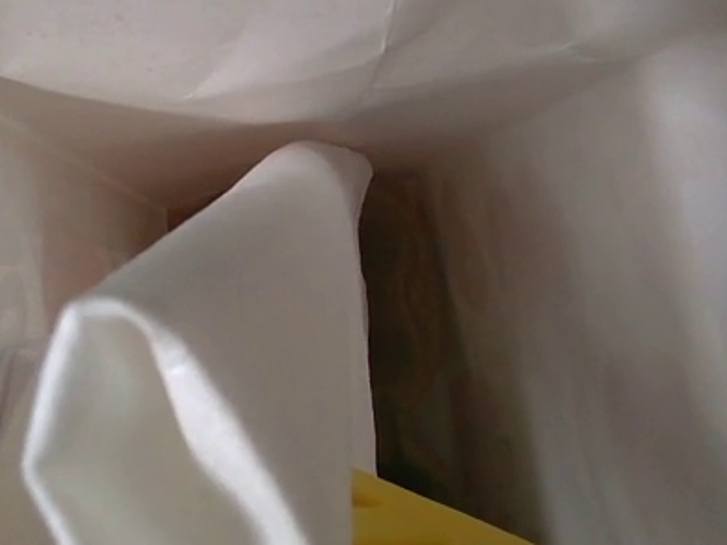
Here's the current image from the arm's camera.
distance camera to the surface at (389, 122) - 14.9cm
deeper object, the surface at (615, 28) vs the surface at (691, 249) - the surface at (691, 249)
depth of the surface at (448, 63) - 10.9cm
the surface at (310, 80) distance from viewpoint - 10.2cm
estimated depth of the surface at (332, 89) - 11.0cm
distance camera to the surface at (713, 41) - 11.4cm
